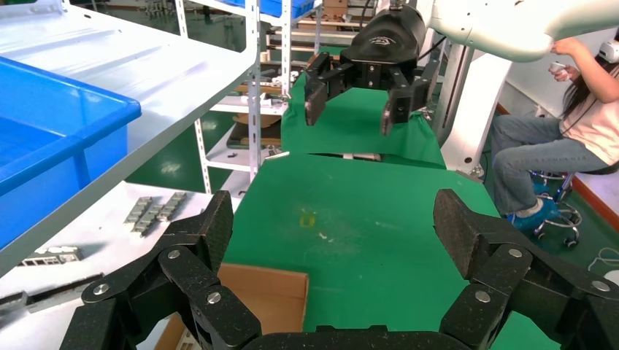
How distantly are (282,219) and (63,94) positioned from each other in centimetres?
44.6

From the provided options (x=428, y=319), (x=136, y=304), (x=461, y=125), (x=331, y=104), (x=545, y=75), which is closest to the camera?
(x=136, y=304)

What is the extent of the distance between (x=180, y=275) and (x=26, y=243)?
0.782 feet

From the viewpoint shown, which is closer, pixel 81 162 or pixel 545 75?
pixel 81 162

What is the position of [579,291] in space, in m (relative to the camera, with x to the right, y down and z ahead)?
(0.077, 0.032, 0.090)

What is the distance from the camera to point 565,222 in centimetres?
203.8

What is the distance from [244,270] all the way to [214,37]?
4.238 metres

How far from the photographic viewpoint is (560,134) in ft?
5.984

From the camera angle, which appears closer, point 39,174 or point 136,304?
point 136,304

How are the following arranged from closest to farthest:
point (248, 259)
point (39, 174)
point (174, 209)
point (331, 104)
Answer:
1. point (39, 174)
2. point (248, 259)
3. point (174, 209)
4. point (331, 104)

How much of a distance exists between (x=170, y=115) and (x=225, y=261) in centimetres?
28.6

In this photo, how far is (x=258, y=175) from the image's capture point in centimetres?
84.4

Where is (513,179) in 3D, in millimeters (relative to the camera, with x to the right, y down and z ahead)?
(1093, 1, 1696)

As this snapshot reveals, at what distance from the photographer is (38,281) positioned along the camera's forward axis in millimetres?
674

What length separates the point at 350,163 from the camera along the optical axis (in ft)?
3.022

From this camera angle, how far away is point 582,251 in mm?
1869

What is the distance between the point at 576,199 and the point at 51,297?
9.800ft

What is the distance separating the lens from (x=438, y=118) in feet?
6.507

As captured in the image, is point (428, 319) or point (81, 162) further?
point (428, 319)

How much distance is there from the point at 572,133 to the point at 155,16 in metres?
5.367

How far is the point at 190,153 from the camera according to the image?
2399 millimetres

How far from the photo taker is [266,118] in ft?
5.805

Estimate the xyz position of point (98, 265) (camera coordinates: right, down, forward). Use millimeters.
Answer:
(-483, 197, 719)
